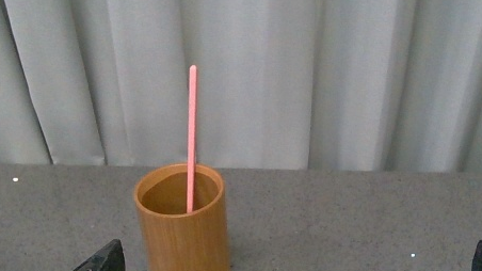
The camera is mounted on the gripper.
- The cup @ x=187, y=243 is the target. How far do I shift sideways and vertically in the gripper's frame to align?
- 67 mm left, then 180 mm down
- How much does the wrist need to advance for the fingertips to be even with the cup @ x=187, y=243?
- 204 mm
